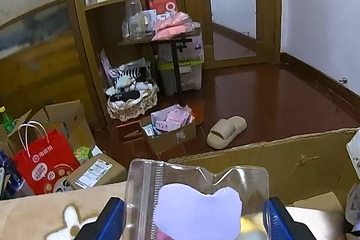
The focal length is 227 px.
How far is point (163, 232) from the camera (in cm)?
10.1
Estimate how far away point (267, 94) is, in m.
1.495
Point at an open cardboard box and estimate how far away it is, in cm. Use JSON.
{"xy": [271, 158], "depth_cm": 21.2}
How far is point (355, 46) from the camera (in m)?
1.097
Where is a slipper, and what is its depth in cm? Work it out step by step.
Location: (227, 131)
Edges: (216, 122), (234, 140)
Span in the image = √((234 - 216)² + (140 - 122)²) = 25 px
Actual span ≈ 11.5 cm
Depth = focal length · actual span / span in the image = 227 · 11.5 / 25 = 104.4 cm
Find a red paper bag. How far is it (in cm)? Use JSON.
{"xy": [46, 158], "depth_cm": 71.1}
